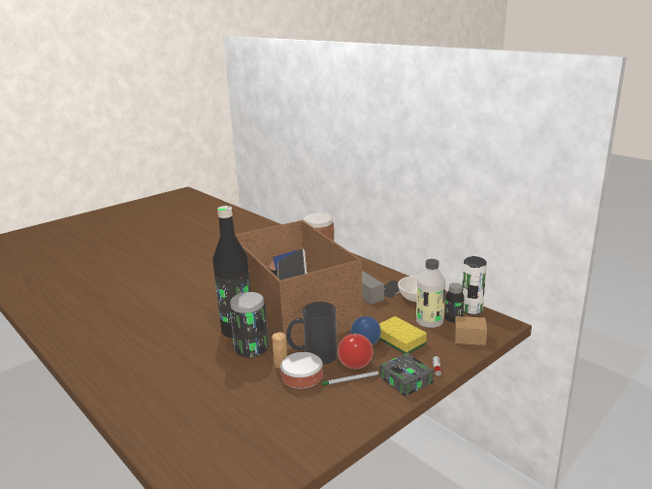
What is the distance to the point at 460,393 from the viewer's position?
6.321 feet

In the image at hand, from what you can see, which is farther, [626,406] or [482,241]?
[626,406]

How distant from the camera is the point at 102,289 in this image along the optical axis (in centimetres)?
158.3

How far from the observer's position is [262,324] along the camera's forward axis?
1.239 meters

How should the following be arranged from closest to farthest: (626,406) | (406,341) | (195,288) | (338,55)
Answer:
1. (406,341)
2. (195,288)
3. (338,55)
4. (626,406)

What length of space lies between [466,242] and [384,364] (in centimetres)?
67.9

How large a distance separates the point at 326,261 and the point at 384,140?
58.2 cm

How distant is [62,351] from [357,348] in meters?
0.666

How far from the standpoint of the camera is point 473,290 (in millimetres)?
1359

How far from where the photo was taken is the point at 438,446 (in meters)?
1.940

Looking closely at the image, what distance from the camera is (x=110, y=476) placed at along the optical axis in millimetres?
1878

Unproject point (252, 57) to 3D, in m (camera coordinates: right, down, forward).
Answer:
(-0.282, -0.720, 2.250)

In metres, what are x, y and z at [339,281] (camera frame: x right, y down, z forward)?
(0.029, 0.083, 1.285)

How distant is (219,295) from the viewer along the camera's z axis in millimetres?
1303

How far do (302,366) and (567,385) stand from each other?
2.803ft

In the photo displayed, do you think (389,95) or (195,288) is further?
(389,95)

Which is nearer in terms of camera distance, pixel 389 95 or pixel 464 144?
pixel 464 144

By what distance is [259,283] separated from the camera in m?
1.331

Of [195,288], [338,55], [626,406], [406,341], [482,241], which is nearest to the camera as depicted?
[406,341]

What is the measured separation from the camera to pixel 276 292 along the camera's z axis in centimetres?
124.4

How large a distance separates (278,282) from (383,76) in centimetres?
86.6

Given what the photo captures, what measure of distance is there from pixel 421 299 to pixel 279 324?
328mm

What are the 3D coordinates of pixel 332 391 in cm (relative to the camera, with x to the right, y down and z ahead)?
(1.2, 28.8, 114.1)
